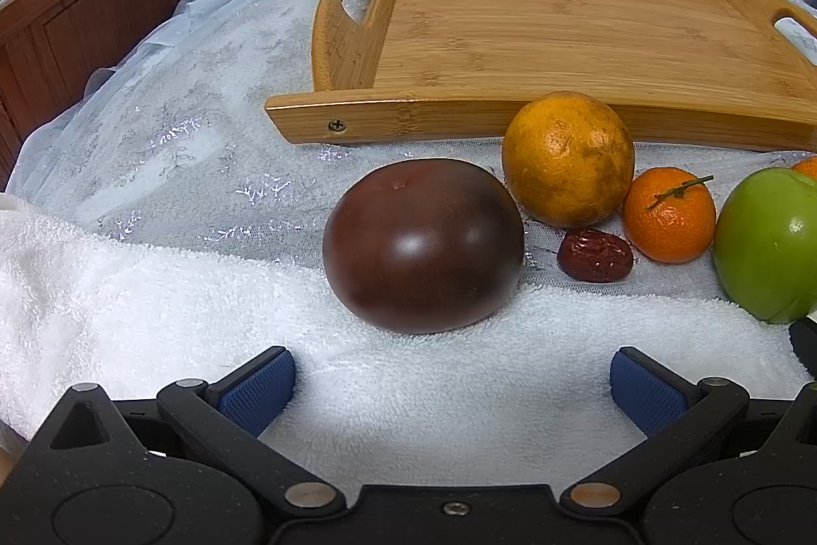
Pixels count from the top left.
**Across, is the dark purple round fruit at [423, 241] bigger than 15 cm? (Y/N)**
N

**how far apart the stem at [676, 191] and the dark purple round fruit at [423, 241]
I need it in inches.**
4.0

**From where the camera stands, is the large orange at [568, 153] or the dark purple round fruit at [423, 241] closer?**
dark purple round fruit

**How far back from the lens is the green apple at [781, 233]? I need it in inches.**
5.6

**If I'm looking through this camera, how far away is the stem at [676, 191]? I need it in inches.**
6.8

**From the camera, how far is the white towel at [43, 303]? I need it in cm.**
14.6

